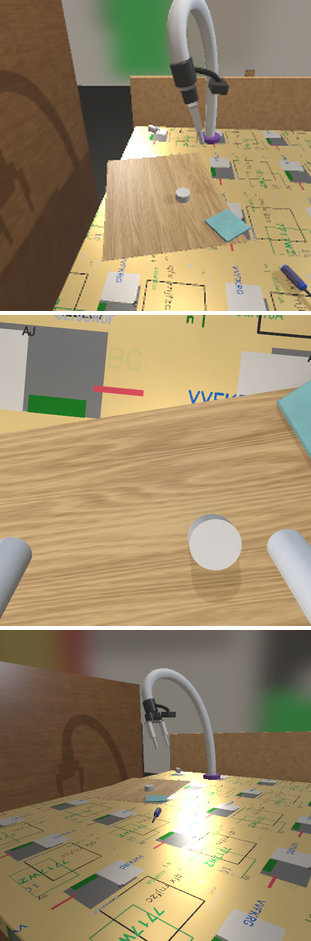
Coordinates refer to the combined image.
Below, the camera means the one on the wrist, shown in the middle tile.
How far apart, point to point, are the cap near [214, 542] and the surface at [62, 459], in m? Roughly 0.152m.
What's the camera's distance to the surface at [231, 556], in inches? Roughly 11.4in.
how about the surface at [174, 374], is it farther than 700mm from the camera No.
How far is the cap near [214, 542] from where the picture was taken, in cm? Roughly 29.0cm.
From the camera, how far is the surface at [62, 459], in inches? Roughly 12.3in.
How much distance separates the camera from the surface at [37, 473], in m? Roughly 0.314m.
